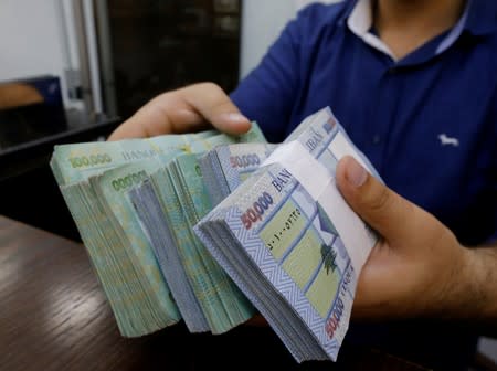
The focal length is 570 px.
Query: Let's figure out how wide the lebanese pound banknote at pixel <296, 239> is. Give it in mm. Answer in JSON.
Result: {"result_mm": 120}
Query: Compute the depth of the lebanese pound banknote at pixel <296, 239> in camera coordinates. Give it in mm. Answer in JSON.
Result: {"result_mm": 296}
